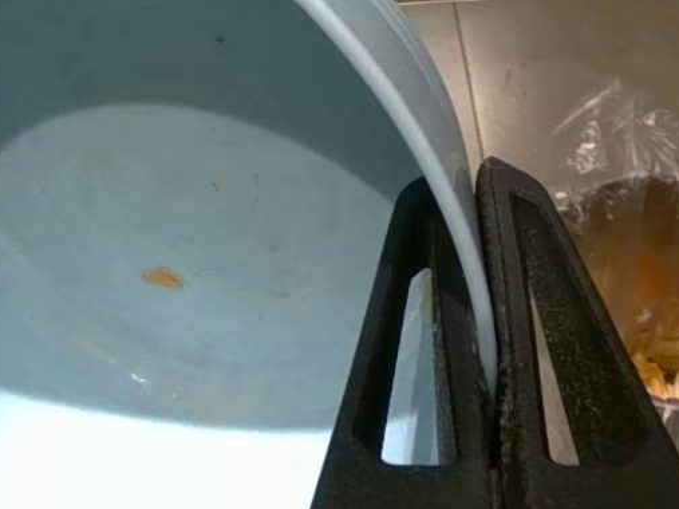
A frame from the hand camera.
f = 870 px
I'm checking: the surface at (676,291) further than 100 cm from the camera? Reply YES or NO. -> NO.
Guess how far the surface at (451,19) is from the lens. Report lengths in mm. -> 1211 mm.
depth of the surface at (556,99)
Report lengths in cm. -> 109.5 cm.
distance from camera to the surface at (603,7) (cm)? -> 120.3 cm.
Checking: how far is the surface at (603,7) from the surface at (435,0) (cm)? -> 24.3 cm.
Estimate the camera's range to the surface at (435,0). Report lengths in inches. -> 49.3 in.
